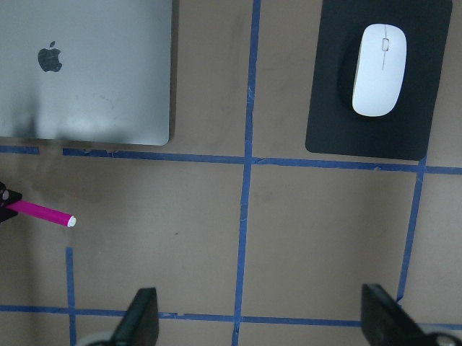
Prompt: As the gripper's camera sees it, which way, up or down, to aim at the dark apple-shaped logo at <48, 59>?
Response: up

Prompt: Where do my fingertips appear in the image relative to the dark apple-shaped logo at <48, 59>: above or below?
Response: Below

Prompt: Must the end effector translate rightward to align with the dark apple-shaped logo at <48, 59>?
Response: No

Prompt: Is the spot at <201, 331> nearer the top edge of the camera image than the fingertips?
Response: No

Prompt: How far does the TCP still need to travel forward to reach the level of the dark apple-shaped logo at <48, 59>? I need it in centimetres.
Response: 28.3

